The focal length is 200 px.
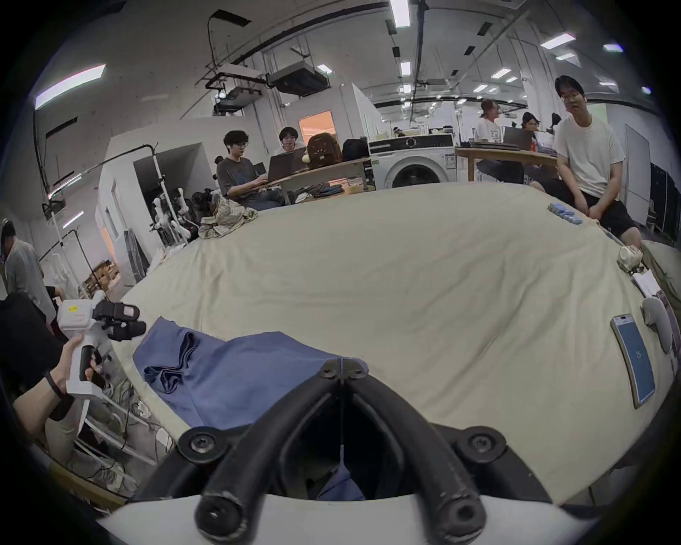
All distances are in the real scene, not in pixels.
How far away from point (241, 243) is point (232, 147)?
1443 mm

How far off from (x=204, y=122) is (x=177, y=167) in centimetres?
141.3

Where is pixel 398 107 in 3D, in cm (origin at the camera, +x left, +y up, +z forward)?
(-207.7, 594.4, 548.4)

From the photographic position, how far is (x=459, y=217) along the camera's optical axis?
1.548ft

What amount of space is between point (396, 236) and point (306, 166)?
1394mm

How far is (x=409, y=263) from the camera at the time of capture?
34.4 cm

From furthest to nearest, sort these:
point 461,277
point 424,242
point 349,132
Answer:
1. point 349,132
2. point 424,242
3. point 461,277

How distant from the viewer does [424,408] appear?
146 millimetres

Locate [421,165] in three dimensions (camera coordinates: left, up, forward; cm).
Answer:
(-54.4, 72.3, 116.9)

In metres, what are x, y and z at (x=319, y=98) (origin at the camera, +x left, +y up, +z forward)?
(0.635, 5.243, 4.584)

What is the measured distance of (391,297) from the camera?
0.928 feet

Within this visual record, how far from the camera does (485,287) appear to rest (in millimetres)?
245

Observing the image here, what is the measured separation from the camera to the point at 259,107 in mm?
4449

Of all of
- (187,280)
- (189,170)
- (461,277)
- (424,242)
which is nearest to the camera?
(461,277)

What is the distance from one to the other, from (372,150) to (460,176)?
0.643 meters

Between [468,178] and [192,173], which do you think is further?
[192,173]

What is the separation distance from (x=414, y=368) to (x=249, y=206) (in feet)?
6.229

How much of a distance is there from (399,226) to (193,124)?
582.7 cm

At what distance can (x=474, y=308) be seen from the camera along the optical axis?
222 mm

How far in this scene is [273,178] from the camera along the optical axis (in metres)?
1.441

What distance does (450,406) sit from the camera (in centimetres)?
13.9

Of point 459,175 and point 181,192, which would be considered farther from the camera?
point 181,192

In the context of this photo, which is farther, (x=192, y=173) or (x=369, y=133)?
(x=369, y=133)
